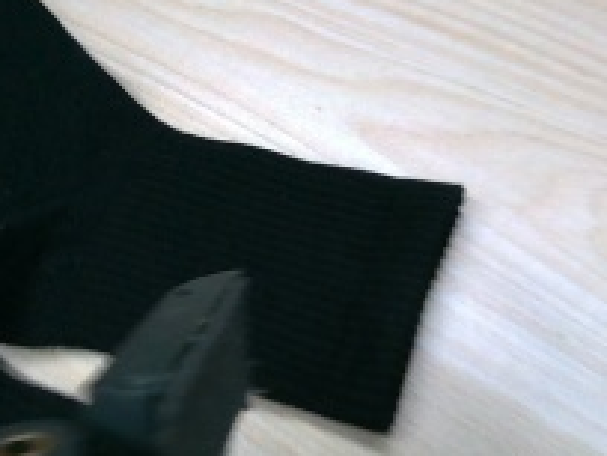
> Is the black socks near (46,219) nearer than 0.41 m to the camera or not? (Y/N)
Y
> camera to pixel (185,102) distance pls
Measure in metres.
0.227 m
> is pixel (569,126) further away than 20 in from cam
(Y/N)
N
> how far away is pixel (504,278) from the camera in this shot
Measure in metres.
0.174 m
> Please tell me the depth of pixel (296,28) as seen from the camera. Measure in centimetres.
23.8 cm
